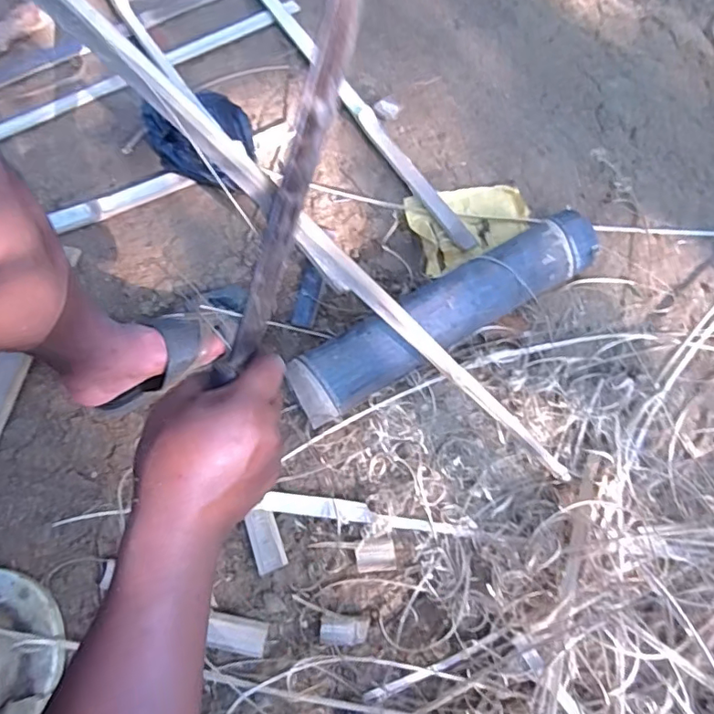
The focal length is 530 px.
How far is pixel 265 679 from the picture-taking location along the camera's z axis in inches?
24.53

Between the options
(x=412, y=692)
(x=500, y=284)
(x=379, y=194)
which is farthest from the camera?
(x=379, y=194)

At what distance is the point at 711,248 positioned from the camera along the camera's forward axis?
2.752 feet

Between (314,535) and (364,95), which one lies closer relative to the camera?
(314,535)

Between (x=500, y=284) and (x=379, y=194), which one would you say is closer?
(x=500, y=284)

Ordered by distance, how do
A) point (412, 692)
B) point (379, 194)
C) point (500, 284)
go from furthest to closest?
point (379, 194) → point (500, 284) → point (412, 692)

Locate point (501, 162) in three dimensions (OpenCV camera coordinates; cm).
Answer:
(24.3, -32.8, 89.7)

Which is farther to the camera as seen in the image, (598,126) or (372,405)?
(598,126)

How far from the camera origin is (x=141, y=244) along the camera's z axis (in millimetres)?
853

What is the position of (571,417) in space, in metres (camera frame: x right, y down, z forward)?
(0.283, 0.080, 0.705)

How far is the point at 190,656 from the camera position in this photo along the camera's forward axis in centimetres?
31.2

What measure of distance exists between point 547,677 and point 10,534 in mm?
661

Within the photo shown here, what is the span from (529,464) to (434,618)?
0.231 meters

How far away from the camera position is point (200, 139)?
0.311 m

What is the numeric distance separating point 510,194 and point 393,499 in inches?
20.26

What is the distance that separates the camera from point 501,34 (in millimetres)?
1018

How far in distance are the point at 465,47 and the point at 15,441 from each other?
1.004 meters

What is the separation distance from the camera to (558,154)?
2.964 ft

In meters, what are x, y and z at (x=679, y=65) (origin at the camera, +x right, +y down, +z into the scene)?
(0.604, -0.546, 0.999)

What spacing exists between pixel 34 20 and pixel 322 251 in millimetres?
992

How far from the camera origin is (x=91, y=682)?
11.16 inches

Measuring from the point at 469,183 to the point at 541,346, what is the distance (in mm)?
306

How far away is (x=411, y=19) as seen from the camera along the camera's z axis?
1028 mm
